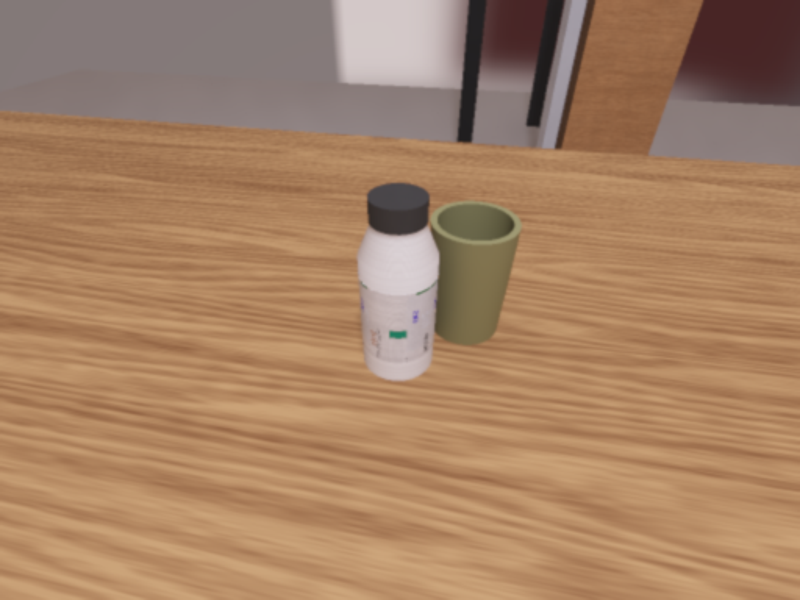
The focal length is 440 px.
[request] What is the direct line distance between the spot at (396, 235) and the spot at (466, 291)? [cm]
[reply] about 6.8 centimeters
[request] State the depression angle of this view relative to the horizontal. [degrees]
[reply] about 38°
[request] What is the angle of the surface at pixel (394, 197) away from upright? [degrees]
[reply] about 90°
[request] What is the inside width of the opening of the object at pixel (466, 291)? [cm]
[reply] about 4.4 centimeters
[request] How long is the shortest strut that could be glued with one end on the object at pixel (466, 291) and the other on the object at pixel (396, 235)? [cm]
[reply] about 0.7 centimeters
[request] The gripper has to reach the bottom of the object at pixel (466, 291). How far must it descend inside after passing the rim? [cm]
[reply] about 7.1 centimeters
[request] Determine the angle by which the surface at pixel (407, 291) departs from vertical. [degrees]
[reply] about 0°
